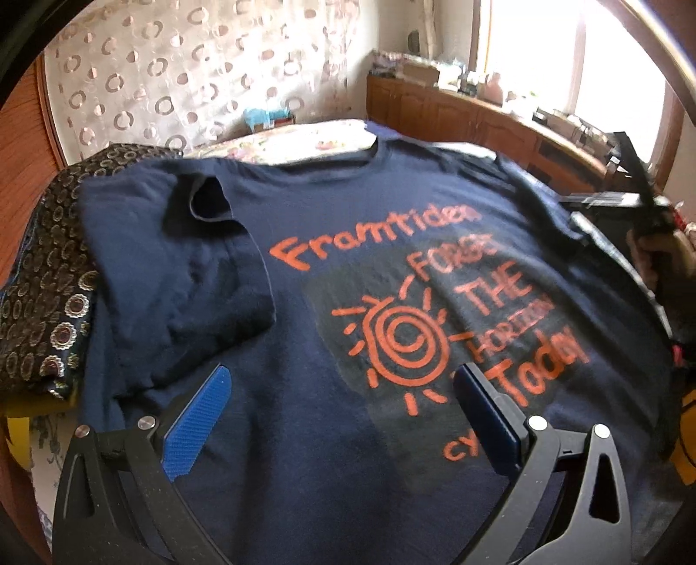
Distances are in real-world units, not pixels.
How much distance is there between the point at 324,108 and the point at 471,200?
192.5 cm

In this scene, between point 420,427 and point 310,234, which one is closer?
point 420,427

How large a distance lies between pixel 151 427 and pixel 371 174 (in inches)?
11.14

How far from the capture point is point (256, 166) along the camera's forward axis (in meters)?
0.255

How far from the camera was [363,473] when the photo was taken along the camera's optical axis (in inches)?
3.91

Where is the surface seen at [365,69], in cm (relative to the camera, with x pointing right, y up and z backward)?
(19.7, 171.7, -154.4)

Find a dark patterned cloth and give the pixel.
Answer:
(44,287)

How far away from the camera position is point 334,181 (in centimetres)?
25.6

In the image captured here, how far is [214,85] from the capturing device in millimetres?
1224

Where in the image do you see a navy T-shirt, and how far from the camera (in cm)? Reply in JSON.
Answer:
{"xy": [348, 244], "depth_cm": 19.6}

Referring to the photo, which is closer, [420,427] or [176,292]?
[420,427]

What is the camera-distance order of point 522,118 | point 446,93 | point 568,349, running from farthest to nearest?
point 446,93 → point 522,118 → point 568,349

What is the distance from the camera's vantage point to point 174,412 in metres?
0.069

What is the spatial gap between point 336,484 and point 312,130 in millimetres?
1338

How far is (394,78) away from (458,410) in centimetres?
206.3

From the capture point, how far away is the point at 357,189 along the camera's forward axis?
0.248 metres

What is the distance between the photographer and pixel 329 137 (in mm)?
1040

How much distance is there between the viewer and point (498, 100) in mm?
1061

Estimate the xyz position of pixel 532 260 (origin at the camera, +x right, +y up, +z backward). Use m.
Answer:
(0.164, 0.026, -0.185)
